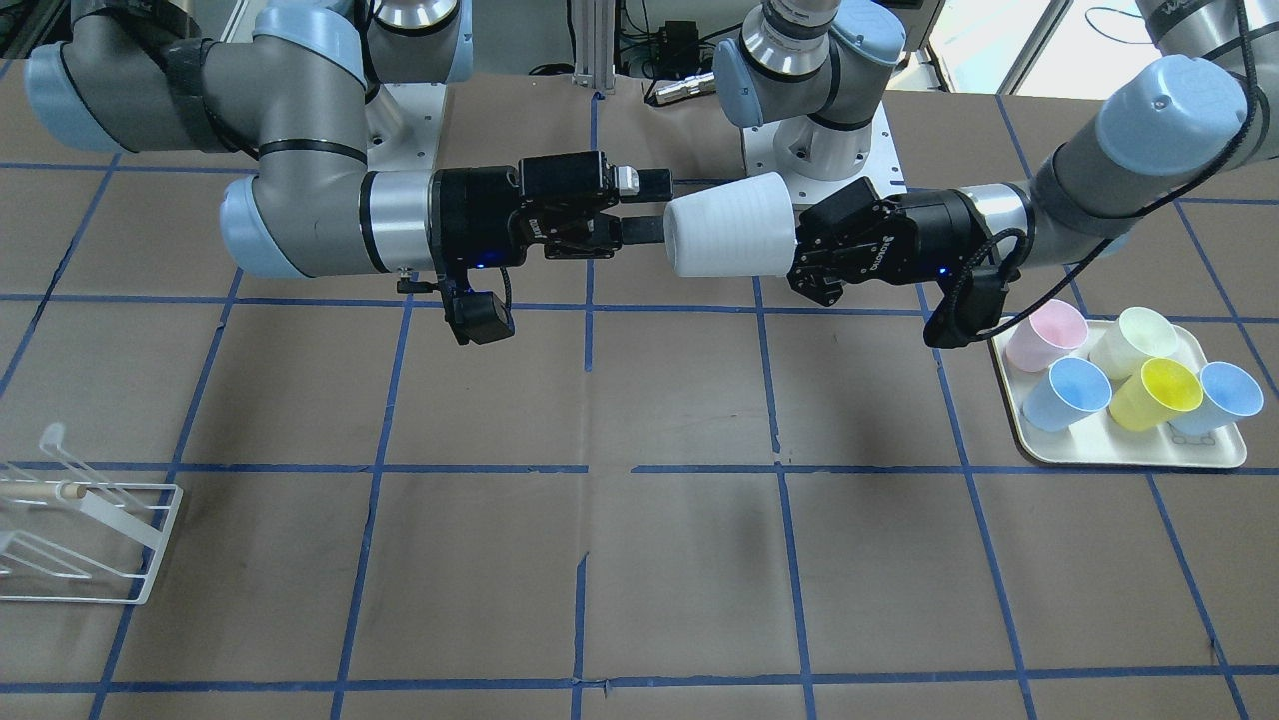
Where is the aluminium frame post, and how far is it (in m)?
(593, 20), 1.090 m
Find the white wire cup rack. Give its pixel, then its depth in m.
(67, 536), 0.781 m
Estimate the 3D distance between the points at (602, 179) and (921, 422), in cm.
62.1
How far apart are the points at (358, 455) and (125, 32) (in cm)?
49.5
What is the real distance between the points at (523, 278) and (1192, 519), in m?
0.915
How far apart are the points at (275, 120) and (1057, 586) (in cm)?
91.4
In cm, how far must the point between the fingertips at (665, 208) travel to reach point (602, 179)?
8.4
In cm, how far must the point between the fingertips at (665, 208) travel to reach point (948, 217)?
22.3
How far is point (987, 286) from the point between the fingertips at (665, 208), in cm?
24.3
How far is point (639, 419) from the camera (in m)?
0.892
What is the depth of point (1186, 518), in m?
0.859
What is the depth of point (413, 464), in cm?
84.5
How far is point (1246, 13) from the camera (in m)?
0.513
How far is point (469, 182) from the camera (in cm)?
50.0
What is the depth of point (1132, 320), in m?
0.924
